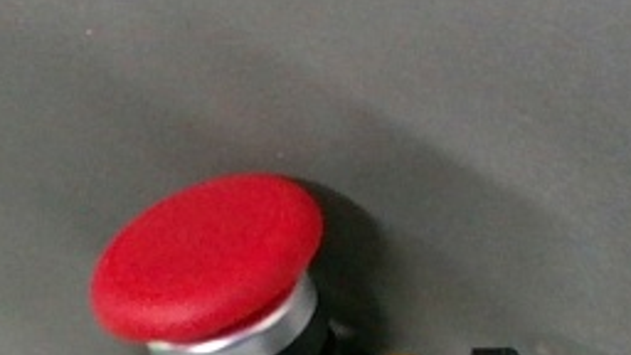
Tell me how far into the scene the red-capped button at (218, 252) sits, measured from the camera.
Somewhere near 142 mm.

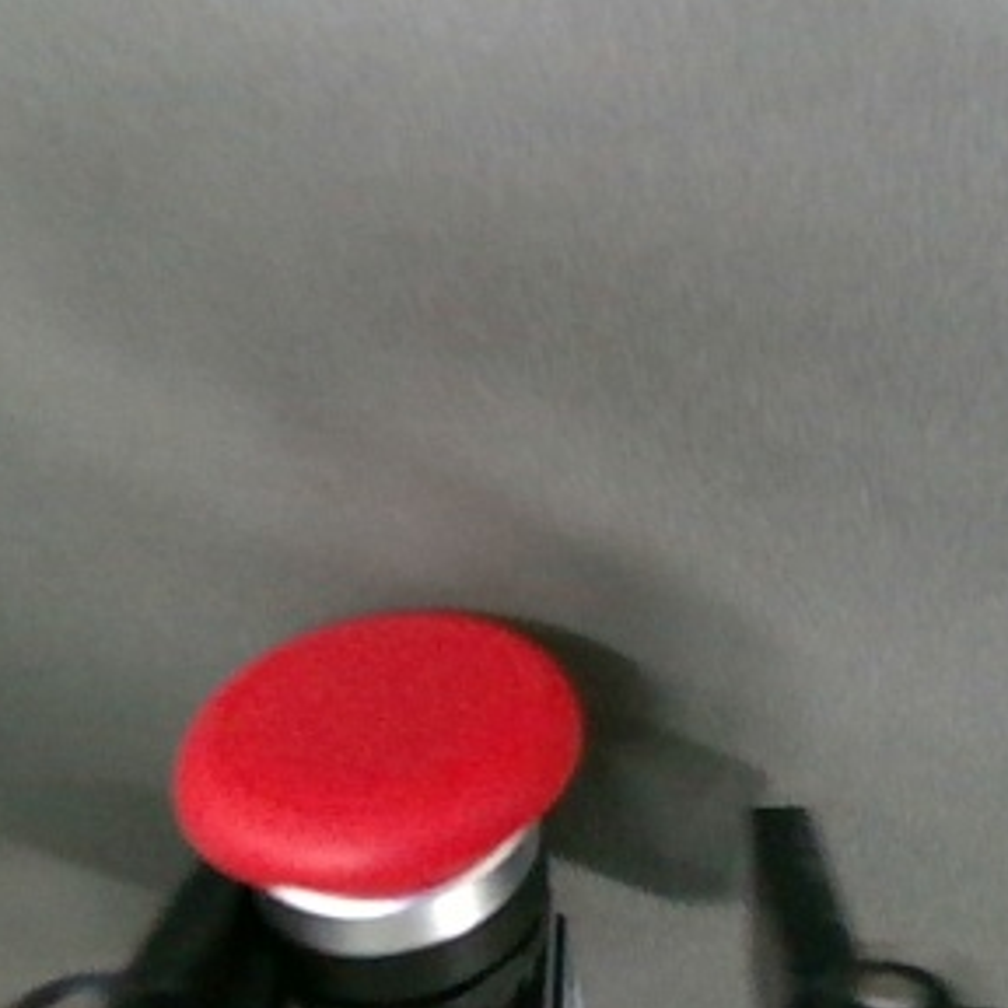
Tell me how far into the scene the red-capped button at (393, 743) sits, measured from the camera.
Somewhere near 123 mm.

